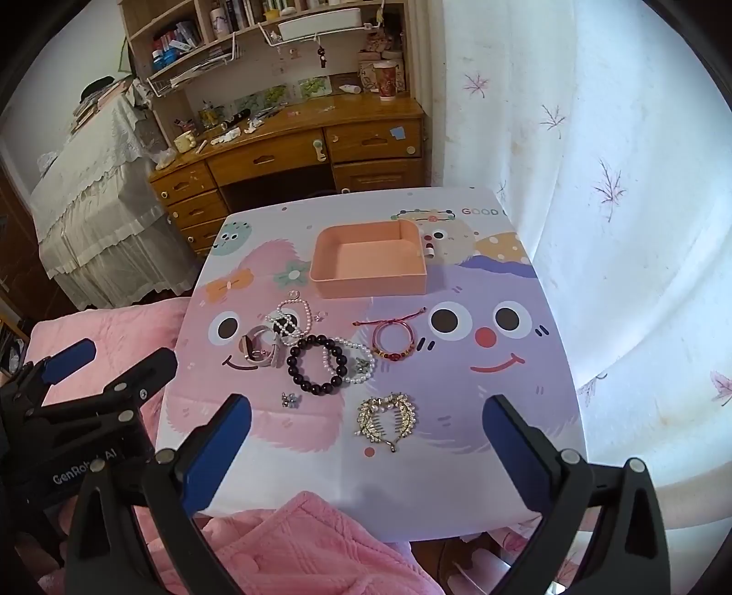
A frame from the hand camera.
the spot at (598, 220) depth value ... 226 mm
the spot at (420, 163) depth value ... 915 mm
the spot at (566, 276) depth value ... 327 mm
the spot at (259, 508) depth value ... 284 mm
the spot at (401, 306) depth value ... 424 mm
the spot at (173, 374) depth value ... 128 mm
